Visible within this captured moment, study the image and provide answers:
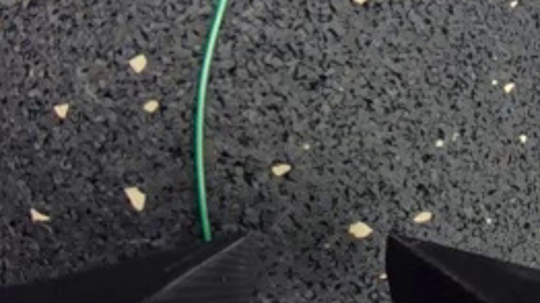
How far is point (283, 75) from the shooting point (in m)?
0.120

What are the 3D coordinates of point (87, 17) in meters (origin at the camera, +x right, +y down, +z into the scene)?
(-0.047, -0.033, 0.109)

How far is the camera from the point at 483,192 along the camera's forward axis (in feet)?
0.440

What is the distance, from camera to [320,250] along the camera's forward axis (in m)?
0.122

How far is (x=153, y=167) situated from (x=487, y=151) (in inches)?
3.86

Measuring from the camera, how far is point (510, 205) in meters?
0.136

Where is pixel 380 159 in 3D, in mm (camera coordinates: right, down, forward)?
(30, 2, 126)

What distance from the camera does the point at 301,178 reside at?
12.1cm

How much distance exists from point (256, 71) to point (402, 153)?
4.7 centimetres

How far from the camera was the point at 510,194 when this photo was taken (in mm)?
136

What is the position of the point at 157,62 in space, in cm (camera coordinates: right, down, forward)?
(-2.8, -2.2, 11.3)

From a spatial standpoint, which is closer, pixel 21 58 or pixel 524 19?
pixel 21 58

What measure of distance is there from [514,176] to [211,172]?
9.5 centimetres

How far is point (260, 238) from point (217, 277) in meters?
0.033

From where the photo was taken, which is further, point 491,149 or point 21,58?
point 491,149

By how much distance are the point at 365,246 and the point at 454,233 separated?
0.029 metres

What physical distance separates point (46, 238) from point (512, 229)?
0.138m

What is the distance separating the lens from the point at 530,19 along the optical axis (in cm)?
13.9

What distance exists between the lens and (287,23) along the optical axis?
12.0 centimetres

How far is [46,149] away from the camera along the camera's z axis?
107mm

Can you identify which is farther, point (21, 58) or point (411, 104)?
point (411, 104)
